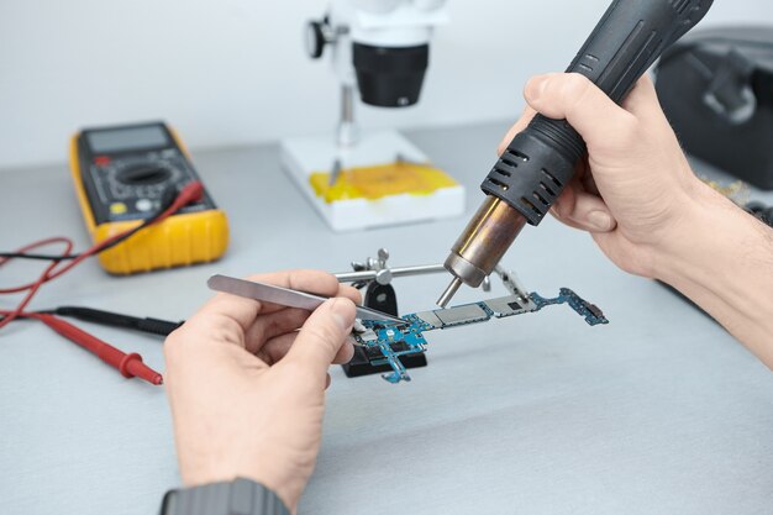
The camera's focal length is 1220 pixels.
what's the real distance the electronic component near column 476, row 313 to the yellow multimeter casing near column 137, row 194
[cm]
About 29.8 centimetres, straight-line.
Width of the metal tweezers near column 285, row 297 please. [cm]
Around 0.8 centimetres across.
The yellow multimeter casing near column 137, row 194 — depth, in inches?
35.0 inches.
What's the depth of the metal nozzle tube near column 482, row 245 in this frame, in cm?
66.2 centimetres or so.
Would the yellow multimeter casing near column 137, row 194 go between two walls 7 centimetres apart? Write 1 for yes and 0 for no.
0
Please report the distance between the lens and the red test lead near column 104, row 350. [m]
0.768 metres, roughly.
